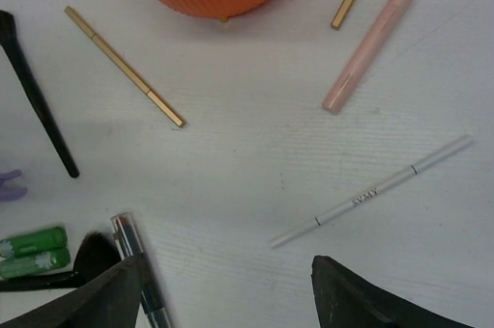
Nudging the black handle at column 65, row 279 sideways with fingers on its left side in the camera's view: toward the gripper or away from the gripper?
toward the gripper
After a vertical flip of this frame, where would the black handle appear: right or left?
left
